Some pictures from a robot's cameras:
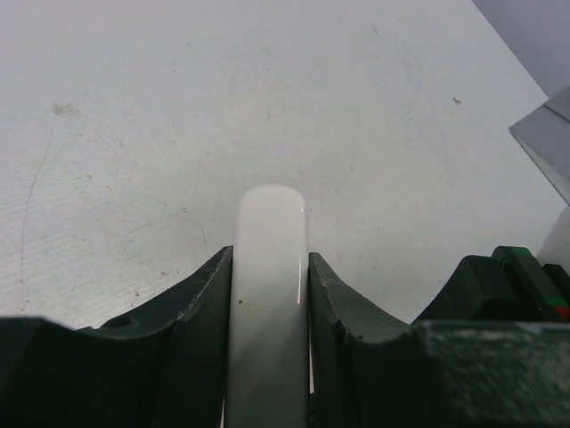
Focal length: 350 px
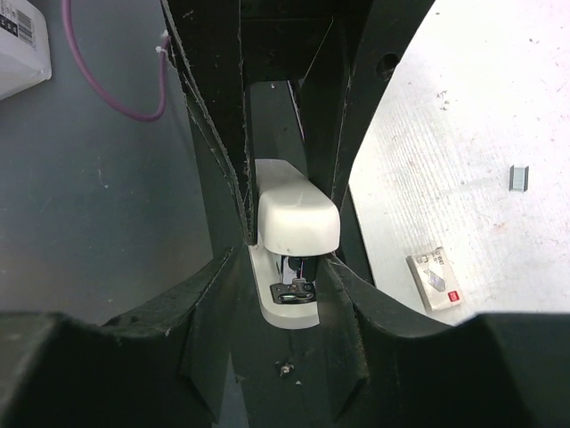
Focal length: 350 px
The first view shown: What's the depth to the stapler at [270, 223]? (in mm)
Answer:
129 millimeters, roughly.
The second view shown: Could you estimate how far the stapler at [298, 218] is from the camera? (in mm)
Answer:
Roughly 122 millimeters from the viewpoint.
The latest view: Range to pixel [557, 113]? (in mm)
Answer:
About 330 millimeters.
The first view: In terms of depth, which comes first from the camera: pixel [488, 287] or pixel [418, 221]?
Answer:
I'd say pixel [488, 287].
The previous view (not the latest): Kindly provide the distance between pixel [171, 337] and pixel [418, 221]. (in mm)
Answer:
Around 343 millimeters, point to point.
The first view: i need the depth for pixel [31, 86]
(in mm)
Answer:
The camera is 296 millimeters from pixel [31, 86].
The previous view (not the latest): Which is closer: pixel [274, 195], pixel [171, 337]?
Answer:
Pretty sure it's pixel [171, 337].
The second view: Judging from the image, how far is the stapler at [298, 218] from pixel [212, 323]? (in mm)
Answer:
They're about 47 millimeters apart.
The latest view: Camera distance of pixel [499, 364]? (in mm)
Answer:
Pixel [499, 364] sits about 32 millimeters away.
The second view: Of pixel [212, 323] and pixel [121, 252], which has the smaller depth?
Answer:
Pixel [212, 323], it seems.
